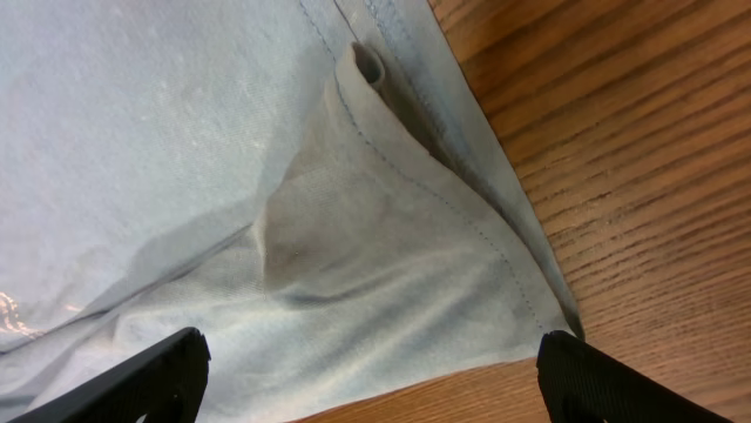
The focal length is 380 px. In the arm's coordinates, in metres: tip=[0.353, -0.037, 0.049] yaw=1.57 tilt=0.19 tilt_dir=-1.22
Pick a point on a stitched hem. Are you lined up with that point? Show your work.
Stitched hem: pixel (469, 223)
Spot straight below the gripper: (396, 245)
Offset right in the image ≈ 0.025 m
Offset up in the image ≈ 0.008 m
Image right, in the arm's axes = (cos(yaw), sin(yaw)) = (cos(1.57), sin(1.57)) = (0.001, 1.000)
Image up, in the arm's axes = (-sin(yaw), cos(yaw)) = (-1.000, 0.001)
Move = offset right * image right + offset up * image up = 0.025 * (0.001, 1.000) + 0.008 * (-1.000, 0.001) = (-0.008, 0.025) m
New position = tip + move = (0.353, -0.037) + (-0.008, 0.025) = (0.345, -0.012) m
Length of the move = sqrt((-0.008)^2 + 0.025^2) = 0.026 m
Lined up (within 0.02 m)? 0.026 >= 0.02, so no
